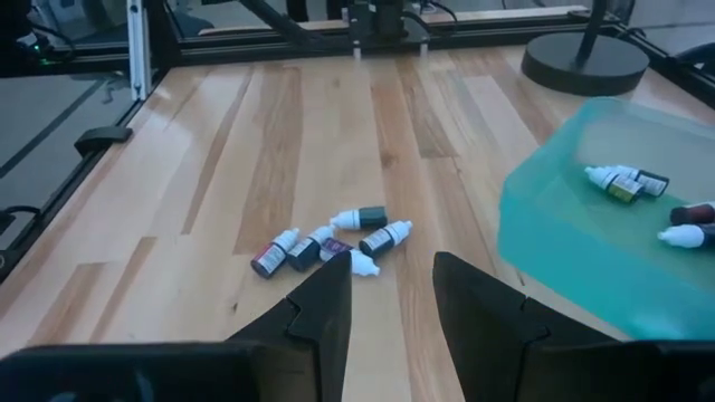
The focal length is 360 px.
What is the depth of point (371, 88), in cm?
50.6
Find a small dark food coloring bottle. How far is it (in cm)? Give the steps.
Pixel: (304, 255)
Opposite edges: (290, 266), (333, 230)
Size in the image = √((333 − 290)² + (266 − 230)²) = 56 px
True size ≈ 4.6 cm
Depth = focal length × true size ÷ size in the image = 360 × 4.6 ÷ 56 = 29.6 cm
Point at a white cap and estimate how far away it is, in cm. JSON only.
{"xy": [682, 236], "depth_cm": 27.7}
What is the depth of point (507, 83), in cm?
49.9
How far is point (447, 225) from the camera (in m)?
0.32
